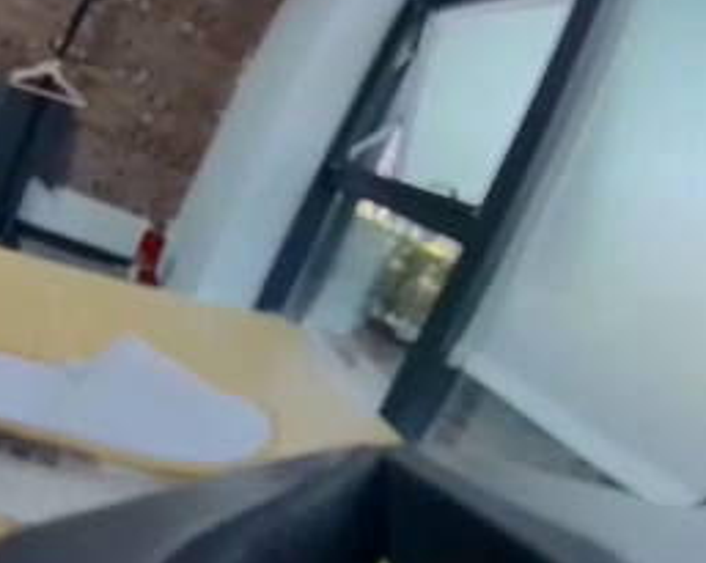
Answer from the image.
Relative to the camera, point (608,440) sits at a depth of 2.2 ft.
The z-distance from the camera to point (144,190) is 7.7 ft.
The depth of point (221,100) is 7.7 ft.
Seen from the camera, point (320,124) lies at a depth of 5.1 ft.
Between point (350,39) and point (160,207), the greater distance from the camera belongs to point (160,207).
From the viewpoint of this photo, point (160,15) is 6.6 ft away.
